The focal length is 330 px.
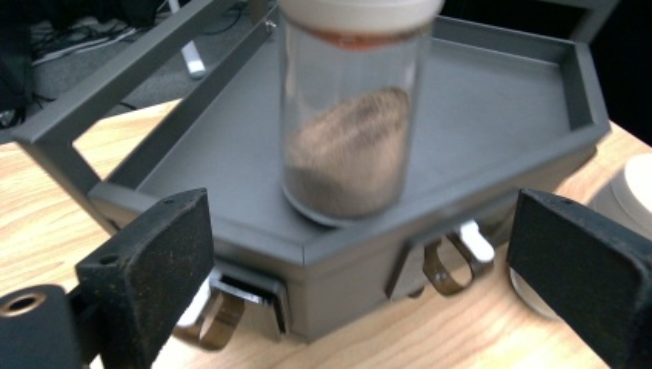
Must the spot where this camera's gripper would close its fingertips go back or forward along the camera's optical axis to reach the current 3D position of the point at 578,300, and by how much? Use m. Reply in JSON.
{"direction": "back", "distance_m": 0.039}

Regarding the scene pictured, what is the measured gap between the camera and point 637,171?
21.0 centimetres

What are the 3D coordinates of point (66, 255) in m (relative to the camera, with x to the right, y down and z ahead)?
(-0.230, 0.063, 0.293)

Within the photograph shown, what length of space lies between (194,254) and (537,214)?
89 mm

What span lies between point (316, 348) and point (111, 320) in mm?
208

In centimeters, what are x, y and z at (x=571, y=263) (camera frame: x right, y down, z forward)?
(5.6, 1.8, 7.6)

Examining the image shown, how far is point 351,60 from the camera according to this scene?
14.8 cm

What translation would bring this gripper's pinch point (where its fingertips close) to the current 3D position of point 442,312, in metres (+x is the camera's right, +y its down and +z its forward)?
(0.085, 0.097, 0.157)

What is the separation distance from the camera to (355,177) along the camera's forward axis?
18.1 centimetres

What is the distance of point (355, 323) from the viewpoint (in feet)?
0.85

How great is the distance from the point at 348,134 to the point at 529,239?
99 millimetres

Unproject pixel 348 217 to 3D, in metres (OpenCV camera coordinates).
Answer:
(0.013, 0.019, 0.194)

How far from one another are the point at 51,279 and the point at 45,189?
10.9 centimetres

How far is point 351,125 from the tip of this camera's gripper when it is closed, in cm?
6.4

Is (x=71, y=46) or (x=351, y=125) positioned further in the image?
(x=71, y=46)

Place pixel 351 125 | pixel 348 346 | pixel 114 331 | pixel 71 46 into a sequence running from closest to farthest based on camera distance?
pixel 114 331, pixel 351 125, pixel 348 346, pixel 71 46

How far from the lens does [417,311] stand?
0.882 feet

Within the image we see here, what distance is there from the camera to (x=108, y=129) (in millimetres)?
405

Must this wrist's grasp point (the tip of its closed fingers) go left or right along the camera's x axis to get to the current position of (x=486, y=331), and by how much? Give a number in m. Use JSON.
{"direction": "right", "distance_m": 0.118}

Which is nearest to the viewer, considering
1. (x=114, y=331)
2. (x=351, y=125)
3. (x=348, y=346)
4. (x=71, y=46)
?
(x=114, y=331)

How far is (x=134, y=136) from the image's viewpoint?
40.2 centimetres

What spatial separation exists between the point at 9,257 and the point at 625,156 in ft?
2.20

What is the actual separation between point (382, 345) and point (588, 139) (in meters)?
0.20

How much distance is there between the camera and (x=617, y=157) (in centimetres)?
41.4

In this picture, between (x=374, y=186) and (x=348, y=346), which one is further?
(x=348, y=346)

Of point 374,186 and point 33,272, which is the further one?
point 33,272

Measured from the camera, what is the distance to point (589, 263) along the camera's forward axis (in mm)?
71
